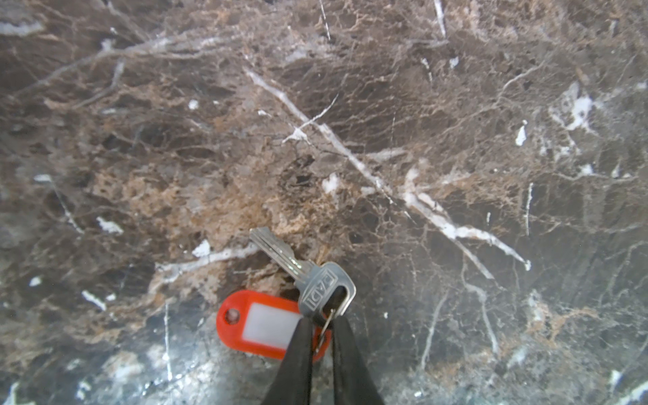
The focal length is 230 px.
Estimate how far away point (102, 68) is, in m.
0.09
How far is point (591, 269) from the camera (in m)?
0.13
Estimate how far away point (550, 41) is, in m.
0.14
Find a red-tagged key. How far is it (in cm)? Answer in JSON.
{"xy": [257, 318], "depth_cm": 9.4}
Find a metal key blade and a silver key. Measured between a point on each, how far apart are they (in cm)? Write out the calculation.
Metal key blade: at (275, 248), depth ≈ 9.9 cm
Silver key: at (318, 280), depth ≈ 9.6 cm
Difference in the image plane ≈ 2.2 cm
Depth difference = 9.9 − 9.6 = 0.3 cm
Total distance = √(difference in the image plane² + depth difference²) = √(2.2² + 0.3²) = 2.2 cm
